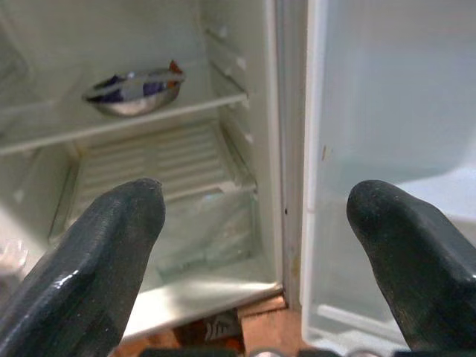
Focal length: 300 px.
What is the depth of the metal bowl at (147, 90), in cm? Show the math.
Actual size ≈ 14.4 cm
Endpoints: (92, 104), (183, 81)
Size in pixels = √((183 - 92)² + (104 - 81)²) = 94 px
Depth = focal length × actual size / size in pixels = 300 × 14.4 / 94 = 46.0 cm
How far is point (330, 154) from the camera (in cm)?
31.0
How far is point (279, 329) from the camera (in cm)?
64.7
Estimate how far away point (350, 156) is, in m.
0.356
